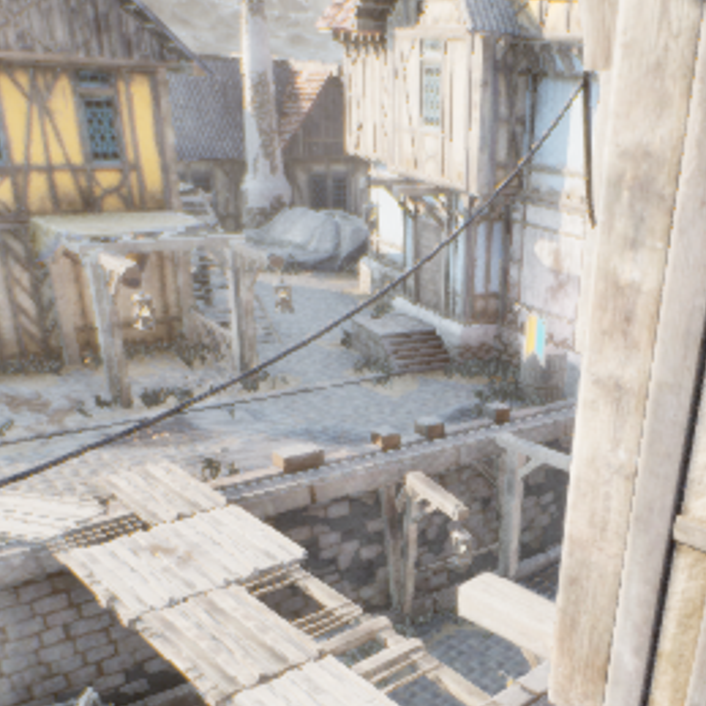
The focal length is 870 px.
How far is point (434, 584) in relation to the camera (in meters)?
17.0

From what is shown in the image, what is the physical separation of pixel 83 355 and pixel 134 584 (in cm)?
1103

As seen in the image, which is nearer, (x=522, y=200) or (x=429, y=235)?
(x=522, y=200)

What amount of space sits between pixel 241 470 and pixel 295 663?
6287mm

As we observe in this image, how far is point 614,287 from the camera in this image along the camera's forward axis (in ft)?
9.58

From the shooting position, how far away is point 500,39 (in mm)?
19408

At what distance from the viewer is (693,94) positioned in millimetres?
2583

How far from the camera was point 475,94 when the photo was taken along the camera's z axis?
1977 centimetres

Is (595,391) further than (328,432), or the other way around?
(328,432)

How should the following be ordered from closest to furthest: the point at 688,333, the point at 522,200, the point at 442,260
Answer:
1. the point at 688,333
2. the point at 522,200
3. the point at 442,260

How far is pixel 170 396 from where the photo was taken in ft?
64.0

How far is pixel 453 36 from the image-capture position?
20.2 metres

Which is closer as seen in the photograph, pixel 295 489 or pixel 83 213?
pixel 295 489

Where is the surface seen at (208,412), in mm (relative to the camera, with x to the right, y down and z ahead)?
(-2770, 1337, 18574)

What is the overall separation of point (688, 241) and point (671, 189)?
172 millimetres

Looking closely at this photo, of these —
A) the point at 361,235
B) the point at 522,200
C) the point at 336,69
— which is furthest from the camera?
the point at 336,69

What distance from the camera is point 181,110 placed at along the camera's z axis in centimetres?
3439

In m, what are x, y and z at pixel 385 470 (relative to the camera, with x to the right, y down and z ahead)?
(0.62, 2.15, 15.97)

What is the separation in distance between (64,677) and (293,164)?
81.2 feet

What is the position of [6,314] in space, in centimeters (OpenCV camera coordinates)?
(-708, -51, 2099)

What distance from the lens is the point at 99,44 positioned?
812 inches

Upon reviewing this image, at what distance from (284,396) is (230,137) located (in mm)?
17438

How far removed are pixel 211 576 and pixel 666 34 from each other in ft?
34.0
